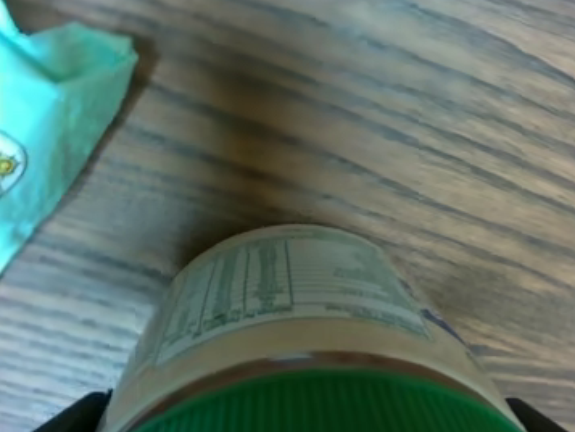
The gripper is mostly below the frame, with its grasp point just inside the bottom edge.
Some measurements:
Up/down (gripper camera) from the gripper axis to the jar at (282,299):
up
the jar at (282,299) distance from lens (inches):
3
